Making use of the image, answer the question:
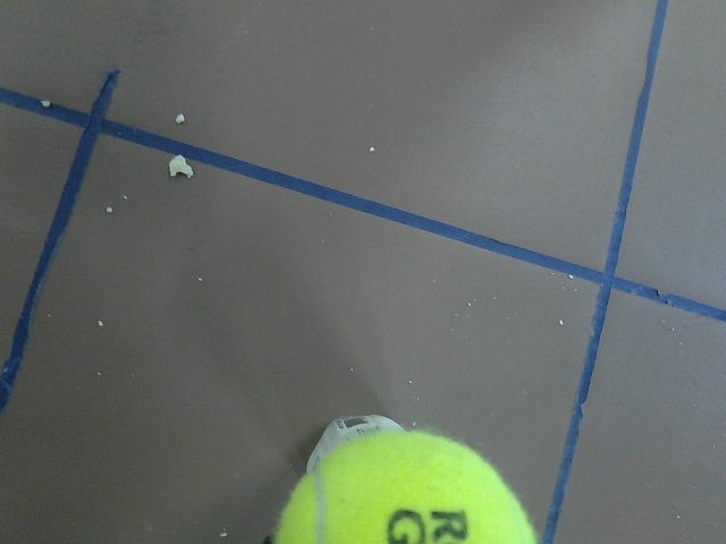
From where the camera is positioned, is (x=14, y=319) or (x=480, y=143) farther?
(x=480, y=143)

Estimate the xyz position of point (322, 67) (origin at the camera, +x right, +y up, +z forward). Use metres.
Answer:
(-0.030, 0.152, 0.387)

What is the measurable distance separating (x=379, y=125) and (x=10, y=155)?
25.2cm

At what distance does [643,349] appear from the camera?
0.426m

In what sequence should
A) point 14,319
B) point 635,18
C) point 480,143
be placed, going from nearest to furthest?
point 14,319, point 480,143, point 635,18

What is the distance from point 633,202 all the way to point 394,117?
209 millimetres

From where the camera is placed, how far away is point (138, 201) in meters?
0.361

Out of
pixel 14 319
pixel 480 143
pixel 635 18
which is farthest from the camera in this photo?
pixel 635 18

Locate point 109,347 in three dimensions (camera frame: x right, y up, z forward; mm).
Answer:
(-168, -49, 349)

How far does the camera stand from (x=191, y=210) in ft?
1.202

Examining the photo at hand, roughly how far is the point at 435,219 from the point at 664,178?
0.662 feet

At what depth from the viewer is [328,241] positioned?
1.255 feet

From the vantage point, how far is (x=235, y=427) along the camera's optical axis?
14.35 inches

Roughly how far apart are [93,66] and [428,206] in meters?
0.254

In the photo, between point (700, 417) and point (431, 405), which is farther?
point (700, 417)

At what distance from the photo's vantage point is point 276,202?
1.237ft

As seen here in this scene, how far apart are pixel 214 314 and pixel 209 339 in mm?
17

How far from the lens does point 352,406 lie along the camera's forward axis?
0.382 meters

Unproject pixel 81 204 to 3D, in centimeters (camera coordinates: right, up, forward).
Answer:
(-19.0, 4.7, 35.4)

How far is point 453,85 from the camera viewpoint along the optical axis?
1.330ft

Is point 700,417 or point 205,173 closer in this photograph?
point 205,173

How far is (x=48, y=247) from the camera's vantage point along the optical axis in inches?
13.76

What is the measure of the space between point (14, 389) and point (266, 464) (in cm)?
17.1
